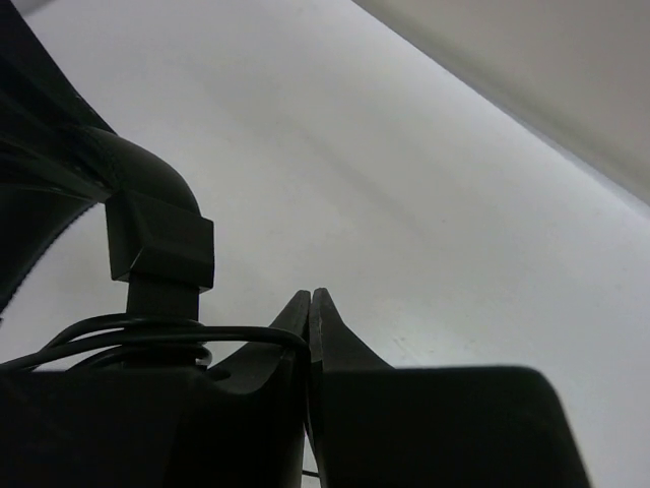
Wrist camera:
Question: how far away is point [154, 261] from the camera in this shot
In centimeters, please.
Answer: 10.7 centimeters

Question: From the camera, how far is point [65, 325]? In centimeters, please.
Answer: 43.0 centimeters

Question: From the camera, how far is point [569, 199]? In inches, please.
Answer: 17.4 inches

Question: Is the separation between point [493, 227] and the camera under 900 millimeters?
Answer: Yes

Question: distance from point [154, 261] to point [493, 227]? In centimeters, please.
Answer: 40.1 centimeters

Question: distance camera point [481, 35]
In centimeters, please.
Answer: 46.9 centimeters

